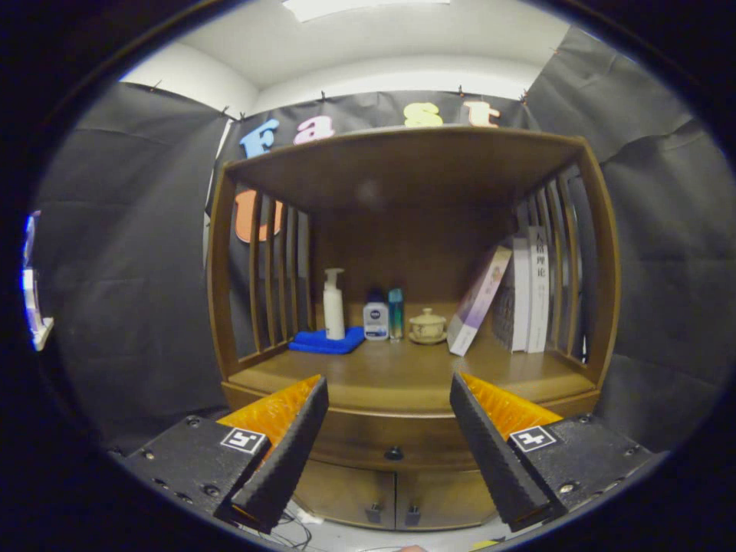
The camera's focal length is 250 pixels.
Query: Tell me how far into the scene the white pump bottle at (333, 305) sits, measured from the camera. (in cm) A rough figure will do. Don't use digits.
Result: Fifty-five centimetres.
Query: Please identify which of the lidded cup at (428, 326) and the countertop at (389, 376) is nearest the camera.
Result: The countertop.
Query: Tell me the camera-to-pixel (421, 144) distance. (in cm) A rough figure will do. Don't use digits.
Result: Twenty-seven centimetres.
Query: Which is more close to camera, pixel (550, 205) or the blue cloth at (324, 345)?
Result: Pixel (550, 205).
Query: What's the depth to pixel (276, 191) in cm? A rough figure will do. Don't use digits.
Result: Forty-four centimetres.
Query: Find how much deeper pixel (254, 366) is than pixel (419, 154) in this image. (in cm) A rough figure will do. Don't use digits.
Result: Seven centimetres.
